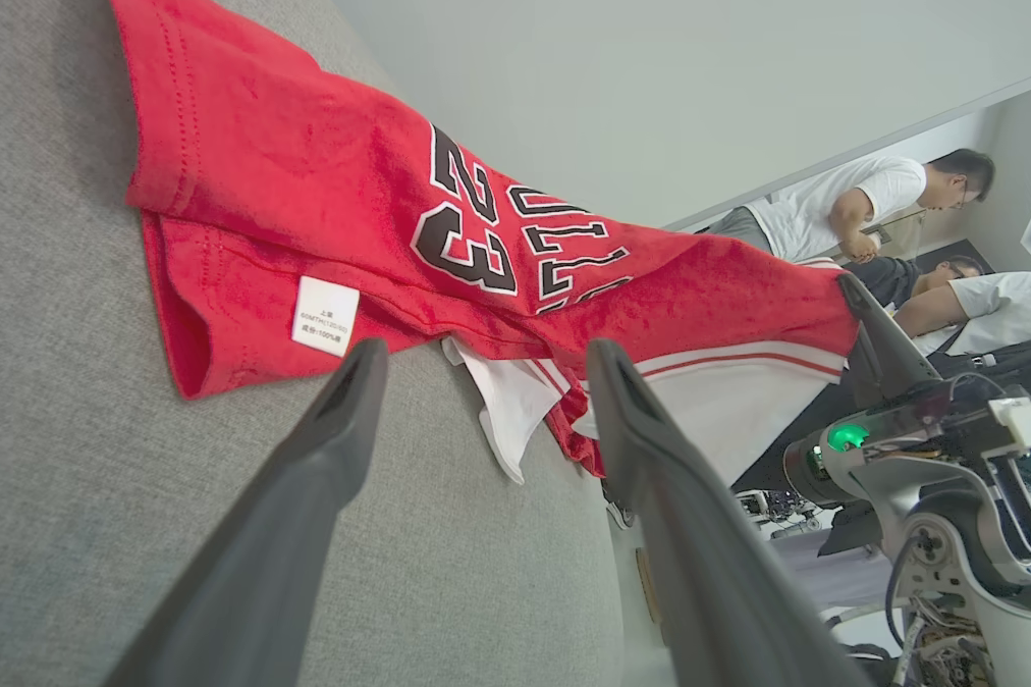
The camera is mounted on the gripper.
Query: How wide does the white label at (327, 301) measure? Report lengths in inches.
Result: 0.9 inches
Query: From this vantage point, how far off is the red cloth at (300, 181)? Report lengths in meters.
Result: 0.191 meters
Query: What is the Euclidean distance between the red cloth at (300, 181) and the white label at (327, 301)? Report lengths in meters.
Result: 0.048 meters
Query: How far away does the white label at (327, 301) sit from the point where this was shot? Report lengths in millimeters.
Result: 205 millimeters
